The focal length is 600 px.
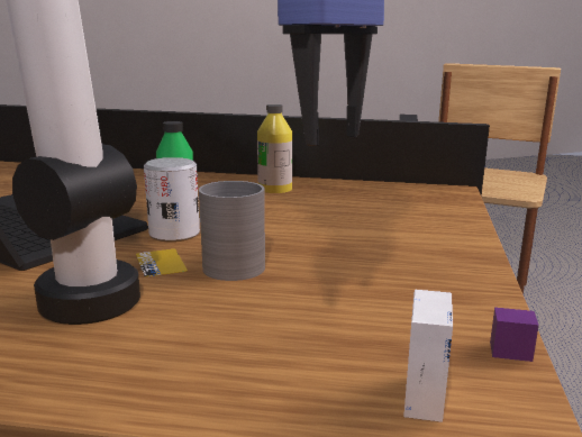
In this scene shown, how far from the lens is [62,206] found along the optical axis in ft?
1.94

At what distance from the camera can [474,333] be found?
614 mm

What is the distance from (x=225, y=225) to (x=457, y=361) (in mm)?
314

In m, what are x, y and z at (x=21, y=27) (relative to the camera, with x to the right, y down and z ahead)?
(-0.248, -0.176, 0.571)

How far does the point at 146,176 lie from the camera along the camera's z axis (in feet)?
2.81

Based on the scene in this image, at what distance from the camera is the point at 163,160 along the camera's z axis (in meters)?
0.89

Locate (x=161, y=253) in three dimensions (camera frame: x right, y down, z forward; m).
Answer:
(-0.178, 0.048, 0.829)

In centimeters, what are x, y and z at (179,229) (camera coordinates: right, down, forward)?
(-16.0, 1.7, 86.7)

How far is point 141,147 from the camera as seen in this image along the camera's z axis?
129.8 cm

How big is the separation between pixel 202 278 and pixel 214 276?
0.01 m

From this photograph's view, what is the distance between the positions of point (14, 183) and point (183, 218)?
0.921ft

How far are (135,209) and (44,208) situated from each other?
0.42 m

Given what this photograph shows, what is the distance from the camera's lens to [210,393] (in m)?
0.51

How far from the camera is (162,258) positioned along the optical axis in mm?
809

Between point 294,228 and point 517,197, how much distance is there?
124.9 cm

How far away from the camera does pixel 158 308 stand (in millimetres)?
670

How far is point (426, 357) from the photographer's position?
45.9cm
